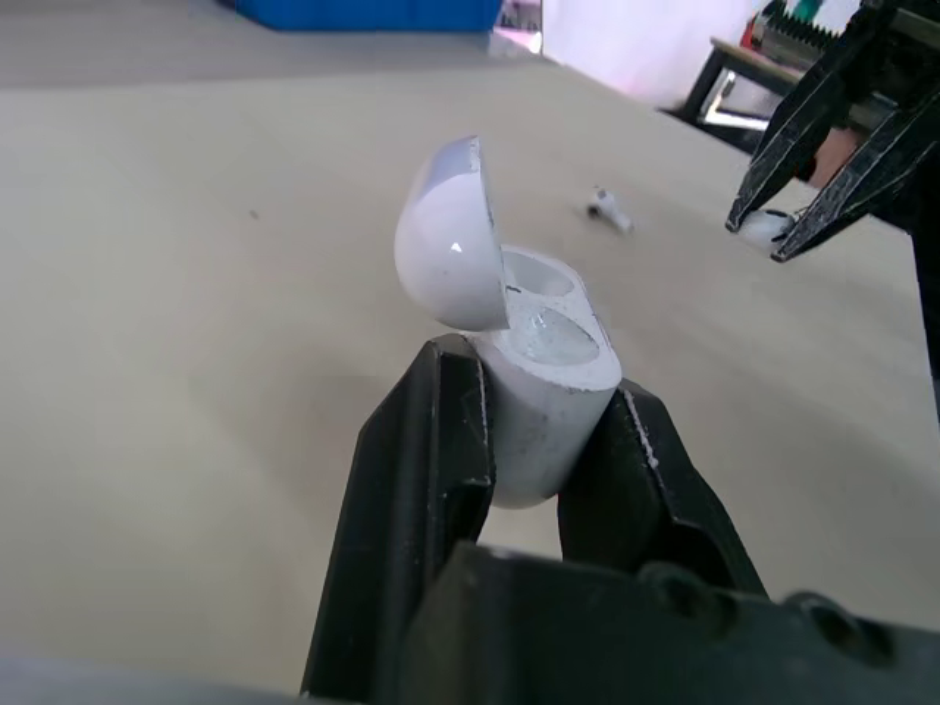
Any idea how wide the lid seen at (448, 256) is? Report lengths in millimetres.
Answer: around 13 millimetres
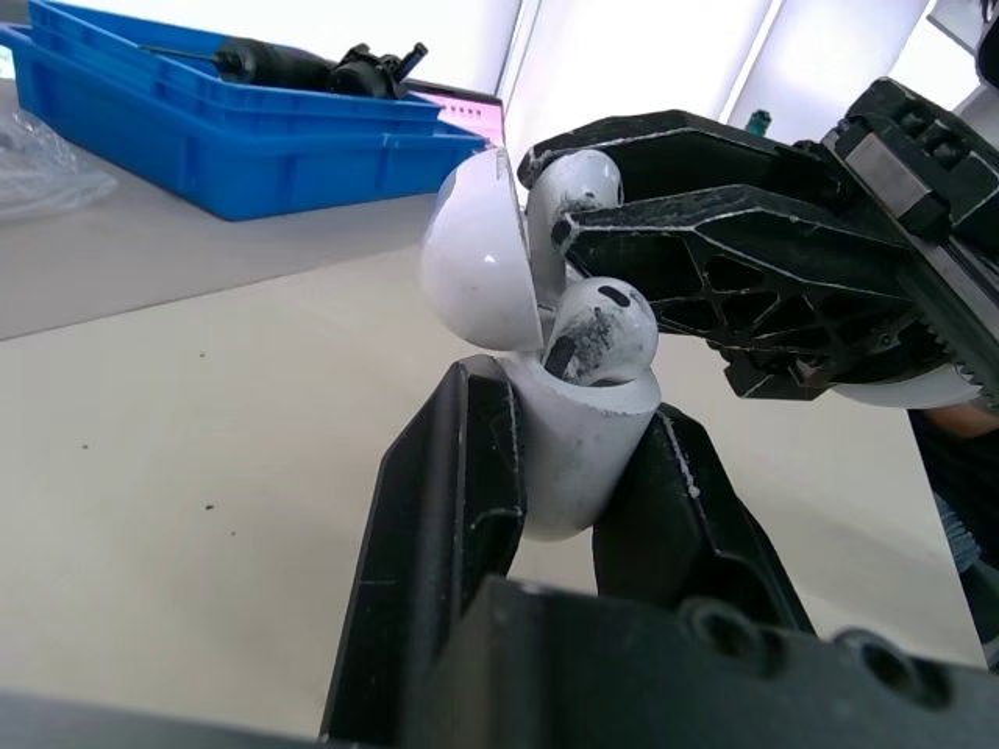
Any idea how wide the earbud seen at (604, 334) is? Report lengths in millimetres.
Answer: around 13 millimetres
